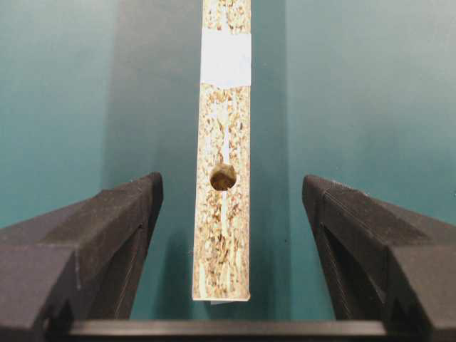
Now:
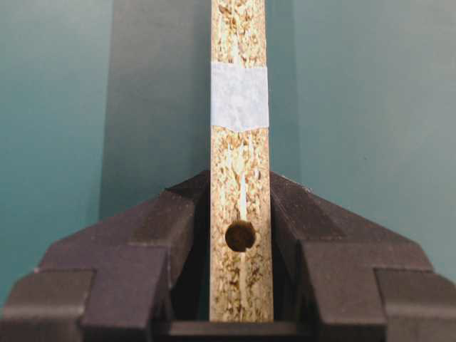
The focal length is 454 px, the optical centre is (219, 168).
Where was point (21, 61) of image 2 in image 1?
[37, 40]
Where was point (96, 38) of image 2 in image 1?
[106, 19]
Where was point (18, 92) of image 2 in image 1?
[33, 68]
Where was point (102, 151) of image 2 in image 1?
[112, 121]
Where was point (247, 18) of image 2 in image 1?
out of view
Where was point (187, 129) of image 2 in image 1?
[191, 100]
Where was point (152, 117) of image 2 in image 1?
[158, 90]
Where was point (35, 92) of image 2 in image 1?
[50, 68]
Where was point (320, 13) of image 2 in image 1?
out of view
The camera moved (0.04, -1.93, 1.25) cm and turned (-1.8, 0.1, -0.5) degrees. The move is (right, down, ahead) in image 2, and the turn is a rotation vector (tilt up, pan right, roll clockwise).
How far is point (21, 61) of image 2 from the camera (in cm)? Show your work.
Same point in image 1: (37, 40)
Lens distortion: small
With the camera's turn undone = (37, 40) rotated by (1.8, -0.1, 0.5) degrees = (36, 23)
Parallax in y = 23 - 61 = -38 px
Pixels from centre = 23 - 168 = -145 px
Depth = (focal length × move down - pixels from centre × move ahead) / parallax = (454 × (-1.93) - (-145) × 1.25) / (-38) = (-876.22 - (-181.25)) / (-38) = -694.97 / (-38) = 18.3 cm
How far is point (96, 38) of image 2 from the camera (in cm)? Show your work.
Same point in image 1: (106, 19)
Lens distortion: small
With the camera's turn undone = (106, 19) rotated by (1.8, -0.1, 0.5) degrees = (105, 2)
Parallax in y = 2 - 38 = -36 px
Pixels from centre = 2 - 168 = -166 px
Depth = (focal length × move down - pixels from centre × move ahead) / parallax = (454 × (-1.93) - (-166) × 1.25) / (-36) = (-876.22 - (-207.5)) / (-36) = -668.72 / (-36) = 18.6 cm
